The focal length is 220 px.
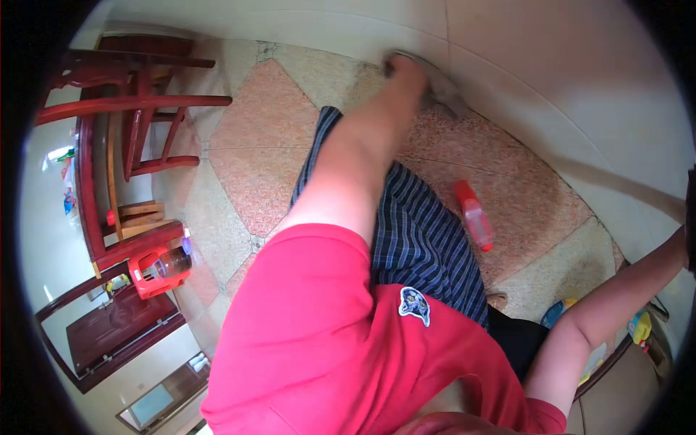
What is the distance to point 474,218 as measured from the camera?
29.3cm

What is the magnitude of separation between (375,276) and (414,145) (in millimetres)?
366

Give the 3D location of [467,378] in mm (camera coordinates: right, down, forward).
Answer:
(103, 155, 160)

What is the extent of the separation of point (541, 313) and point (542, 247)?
0.24m

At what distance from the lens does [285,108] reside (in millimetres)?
655

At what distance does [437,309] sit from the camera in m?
0.21

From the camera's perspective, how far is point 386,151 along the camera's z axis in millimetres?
257

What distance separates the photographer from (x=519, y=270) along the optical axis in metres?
0.53

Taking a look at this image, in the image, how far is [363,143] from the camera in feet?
0.75

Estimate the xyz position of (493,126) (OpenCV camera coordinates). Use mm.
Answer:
(332, -237, 463)

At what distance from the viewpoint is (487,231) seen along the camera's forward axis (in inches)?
11.49

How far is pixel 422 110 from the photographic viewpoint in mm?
512

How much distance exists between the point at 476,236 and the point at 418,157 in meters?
0.32

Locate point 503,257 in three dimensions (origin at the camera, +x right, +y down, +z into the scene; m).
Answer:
(0.397, 0.106, 0.535)

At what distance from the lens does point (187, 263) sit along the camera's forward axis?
4.026ft

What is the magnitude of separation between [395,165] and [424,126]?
0.845ft
